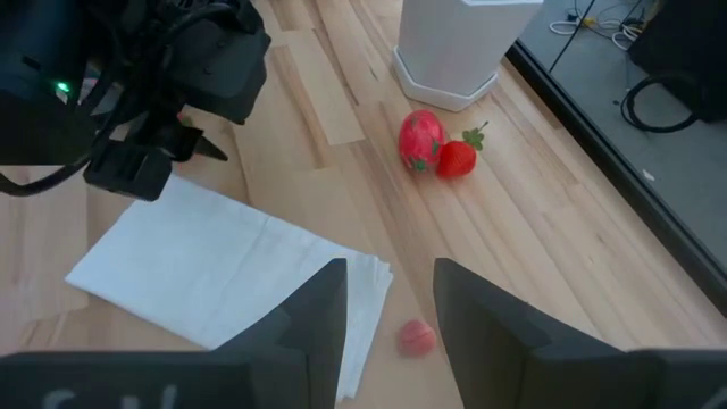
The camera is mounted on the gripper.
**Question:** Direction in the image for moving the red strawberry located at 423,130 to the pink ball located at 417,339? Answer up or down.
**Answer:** down

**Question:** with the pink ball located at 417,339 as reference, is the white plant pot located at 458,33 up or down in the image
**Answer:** up

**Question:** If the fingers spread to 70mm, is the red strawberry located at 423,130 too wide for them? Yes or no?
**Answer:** No

